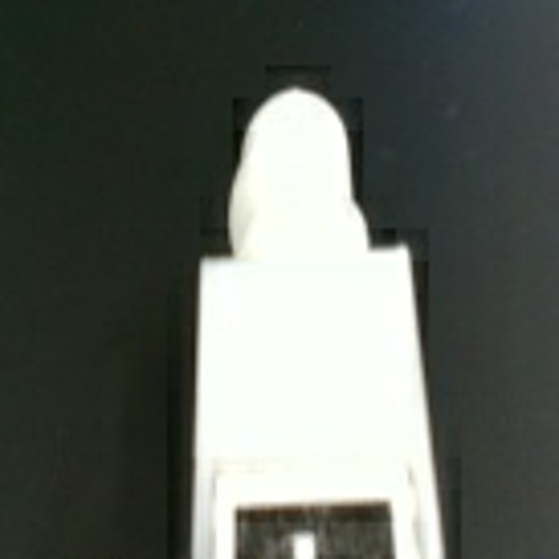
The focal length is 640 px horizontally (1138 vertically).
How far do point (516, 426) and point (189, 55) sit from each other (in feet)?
0.34

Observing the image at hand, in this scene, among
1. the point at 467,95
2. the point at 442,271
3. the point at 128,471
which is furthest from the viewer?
the point at 467,95

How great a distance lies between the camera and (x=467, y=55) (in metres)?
0.19

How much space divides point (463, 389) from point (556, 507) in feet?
0.08

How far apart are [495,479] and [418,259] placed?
36 mm

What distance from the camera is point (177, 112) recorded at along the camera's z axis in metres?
0.18

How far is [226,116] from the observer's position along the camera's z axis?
0.18m

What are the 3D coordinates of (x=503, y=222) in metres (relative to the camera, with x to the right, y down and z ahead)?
(0.057, -0.008, 0.166)

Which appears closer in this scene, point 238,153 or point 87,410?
point 87,410

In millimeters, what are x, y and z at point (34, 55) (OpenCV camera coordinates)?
(-70, -36, 185)

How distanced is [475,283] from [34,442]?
0.11 m

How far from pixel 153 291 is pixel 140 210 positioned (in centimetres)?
1.5

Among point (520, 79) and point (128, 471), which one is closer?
point (128, 471)

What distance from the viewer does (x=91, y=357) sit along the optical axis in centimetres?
15.0

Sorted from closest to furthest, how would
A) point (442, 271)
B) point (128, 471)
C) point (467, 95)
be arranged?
1. point (128, 471)
2. point (442, 271)
3. point (467, 95)

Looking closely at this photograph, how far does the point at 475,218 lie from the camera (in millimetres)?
166

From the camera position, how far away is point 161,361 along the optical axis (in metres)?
0.15

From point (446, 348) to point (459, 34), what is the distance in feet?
0.21

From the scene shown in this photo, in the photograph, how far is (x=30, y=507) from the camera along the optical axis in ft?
0.45

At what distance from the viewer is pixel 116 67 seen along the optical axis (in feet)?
0.60

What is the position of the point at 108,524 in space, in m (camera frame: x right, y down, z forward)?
(-0.036, 0.029, 0.136)

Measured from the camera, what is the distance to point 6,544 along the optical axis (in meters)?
0.13

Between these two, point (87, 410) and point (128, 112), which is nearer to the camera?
point (87, 410)
